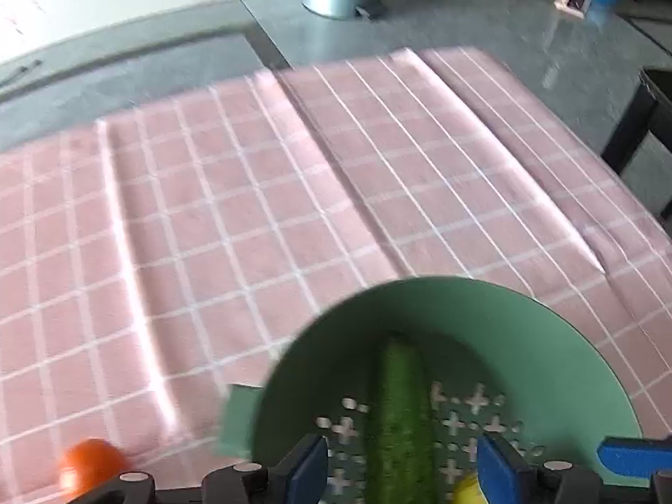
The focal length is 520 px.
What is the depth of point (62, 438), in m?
0.265
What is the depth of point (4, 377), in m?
0.274
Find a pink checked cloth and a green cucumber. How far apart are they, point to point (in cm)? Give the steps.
Pink checked cloth: at (93, 281), depth ≈ 32.6 cm
Green cucumber: at (400, 489), depth ≈ 25.2 cm
Difference in the image plane ≈ 24.6 cm
Depth difference = 32.6 − 25.2 = 7.4 cm
Distance = √(difference in the image plane² + depth difference²) = √(24.6² + 7.4²) = 25.7 cm
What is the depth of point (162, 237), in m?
0.355
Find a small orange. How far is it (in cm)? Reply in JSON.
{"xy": [93, 461], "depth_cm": 23.0}
